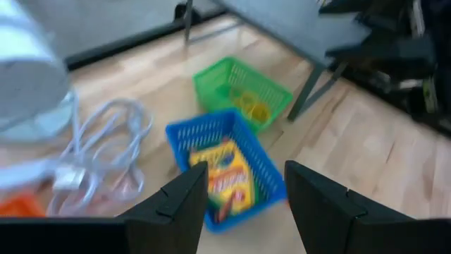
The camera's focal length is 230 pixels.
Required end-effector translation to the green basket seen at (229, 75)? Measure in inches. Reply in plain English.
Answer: 0.3 inches left, 0.0 inches up and 14.8 inches forward.
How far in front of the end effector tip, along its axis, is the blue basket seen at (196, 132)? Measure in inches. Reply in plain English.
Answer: Approx. 8.7 inches.
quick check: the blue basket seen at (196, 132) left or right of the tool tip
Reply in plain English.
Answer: Hmm, left.
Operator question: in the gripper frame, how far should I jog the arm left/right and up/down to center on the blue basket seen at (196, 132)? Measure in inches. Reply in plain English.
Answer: It's 2.3 inches left and 2.6 inches down.
